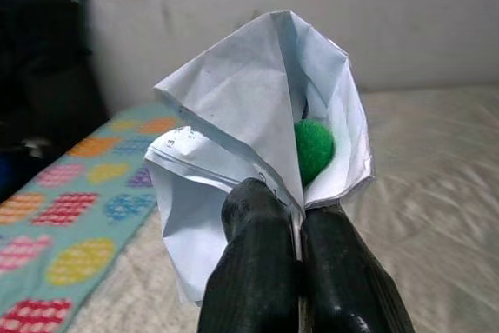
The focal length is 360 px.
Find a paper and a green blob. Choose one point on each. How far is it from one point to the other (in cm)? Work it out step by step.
Paper: at (240, 95), depth ≈ 9.3 cm
Green blob: at (314, 138), depth ≈ 10.4 cm
Gap in the image plane ≈ 2.3 cm
Depth gap = 10.4 − 9.3 = 1.1 cm
Distance = √(gap in the image plane² + depth gap²) = √(2.3² + 1.1²) = 2.5 cm
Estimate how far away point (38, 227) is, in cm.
82.8
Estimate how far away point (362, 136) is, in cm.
9.3
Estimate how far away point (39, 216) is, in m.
0.87
